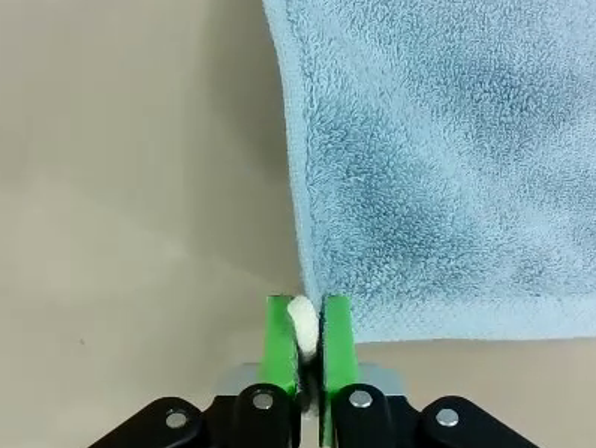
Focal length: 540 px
Q: Need the farther of pixel (246, 390) and pixel (75, 300) from the camera. Reply in plain English.
A: Of pixel (246, 390) and pixel (75, 300), the one with the larger depth is pixel (75, 300).
Q: Need the farther of pixel (444, 174) and pixel (487, 364) from the camera. Reply in plain English.
A: Of pixel (444, 174) and pixel (487, 364), the one with the larger depth is pixel (487, 364).
Q: Need the farther of pixel (120, 397) and pixel (307, 195) from the camera. Reply in plain English.
A: Of pixel (120, 397) and pixel (307, 195), the one with the larger depth is pixel (120, 397).
Q: Please give distance of the towel at (511, 71) from pixel (487, 364). In inches, please. Reply in plain English.
A: Straight-line distance, the towel at (511, 71) to pixel (487, 364): 4.4 inches.
